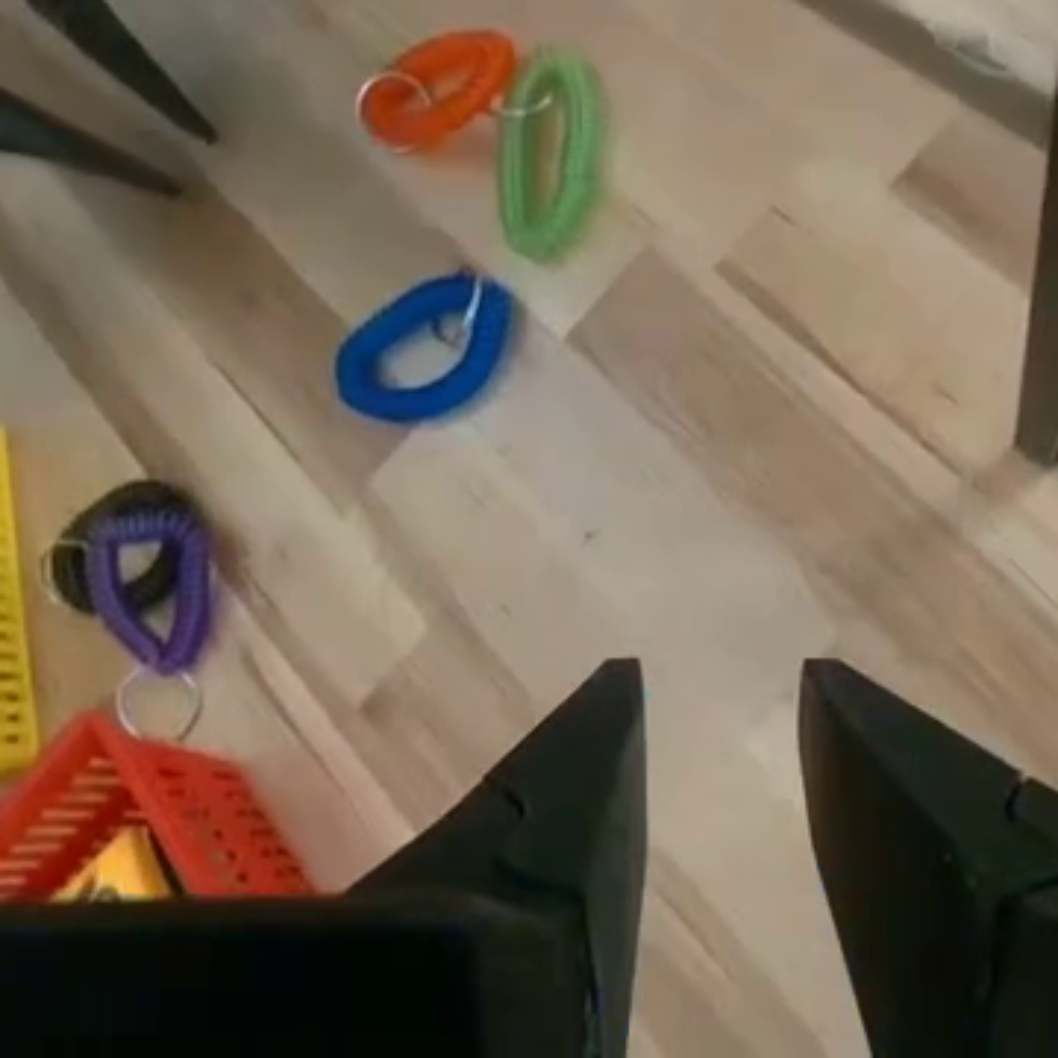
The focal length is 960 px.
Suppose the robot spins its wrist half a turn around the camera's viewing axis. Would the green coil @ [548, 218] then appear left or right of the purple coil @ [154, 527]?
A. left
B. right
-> A
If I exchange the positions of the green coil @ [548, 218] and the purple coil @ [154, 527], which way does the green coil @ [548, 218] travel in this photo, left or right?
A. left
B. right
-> A
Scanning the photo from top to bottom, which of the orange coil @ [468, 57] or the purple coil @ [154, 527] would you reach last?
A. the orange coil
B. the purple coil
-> B
